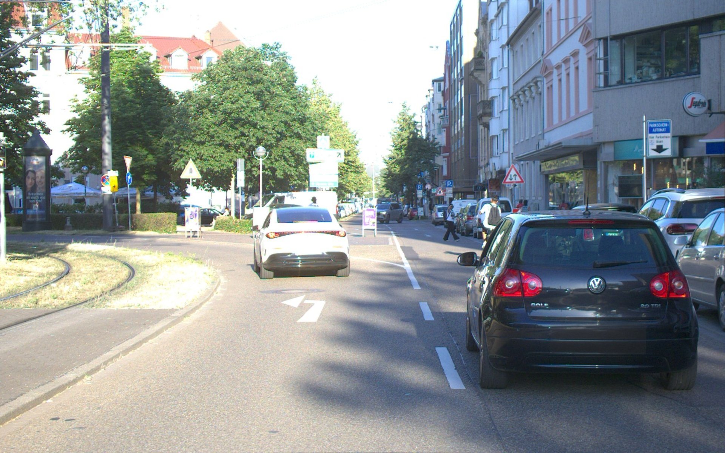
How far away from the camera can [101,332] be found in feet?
49.0

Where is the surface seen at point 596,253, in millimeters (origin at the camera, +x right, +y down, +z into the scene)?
(1768, 238, 9674)

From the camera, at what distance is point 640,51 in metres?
49.4

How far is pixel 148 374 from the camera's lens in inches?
465

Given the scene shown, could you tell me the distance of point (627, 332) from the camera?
9540 millimetres

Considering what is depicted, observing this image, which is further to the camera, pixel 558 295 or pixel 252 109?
pixel 252 109

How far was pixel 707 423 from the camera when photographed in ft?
30.0

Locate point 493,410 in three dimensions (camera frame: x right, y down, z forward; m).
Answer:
(0.99, 1.39, 9.63)

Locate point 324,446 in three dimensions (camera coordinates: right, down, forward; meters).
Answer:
(-0.22, 1.43, 8.28)

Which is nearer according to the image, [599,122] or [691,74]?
[691,74]

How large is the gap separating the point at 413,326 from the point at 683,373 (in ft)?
21.3

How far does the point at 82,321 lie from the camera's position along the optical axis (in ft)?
53.6

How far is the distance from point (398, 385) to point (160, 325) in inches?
220

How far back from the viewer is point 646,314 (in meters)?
9.53

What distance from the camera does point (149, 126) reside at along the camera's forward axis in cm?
7554

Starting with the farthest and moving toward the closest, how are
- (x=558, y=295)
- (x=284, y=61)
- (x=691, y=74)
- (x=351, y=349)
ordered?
(x=284, y=61)
(x=691, y=74)
(x=351, y=349)
(x=558, y=295)

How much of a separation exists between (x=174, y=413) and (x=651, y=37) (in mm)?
42599

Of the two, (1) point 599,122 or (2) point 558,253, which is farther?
(1) point 599,122

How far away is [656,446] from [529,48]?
2880 inches

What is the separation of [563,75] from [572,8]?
363 cm

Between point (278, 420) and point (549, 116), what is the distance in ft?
205

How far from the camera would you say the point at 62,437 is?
8.61m

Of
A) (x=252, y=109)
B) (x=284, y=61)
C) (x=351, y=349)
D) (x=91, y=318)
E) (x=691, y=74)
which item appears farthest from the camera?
(x=284, y=61)
